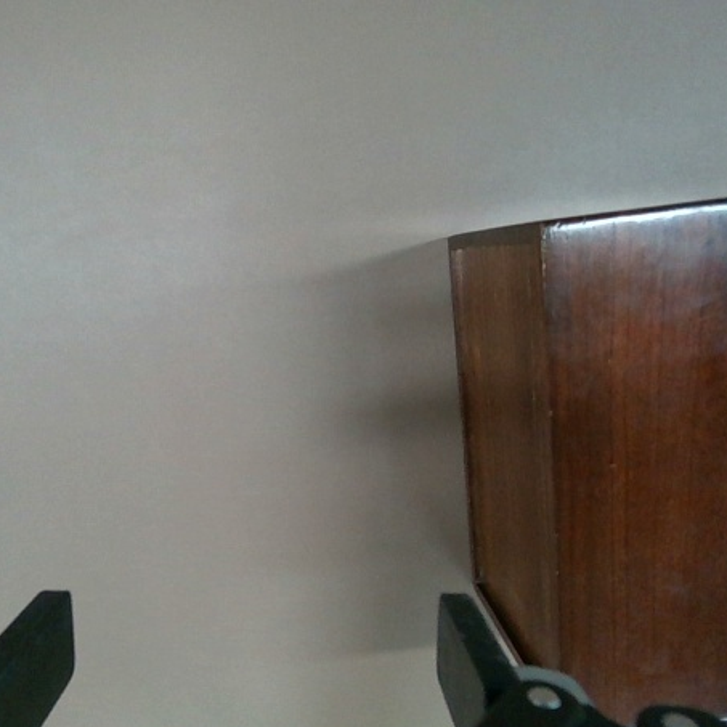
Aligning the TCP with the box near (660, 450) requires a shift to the right.
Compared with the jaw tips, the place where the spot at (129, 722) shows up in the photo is lower.
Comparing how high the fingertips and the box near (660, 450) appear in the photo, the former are lower.
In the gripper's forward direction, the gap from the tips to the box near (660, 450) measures 215 millimetres.
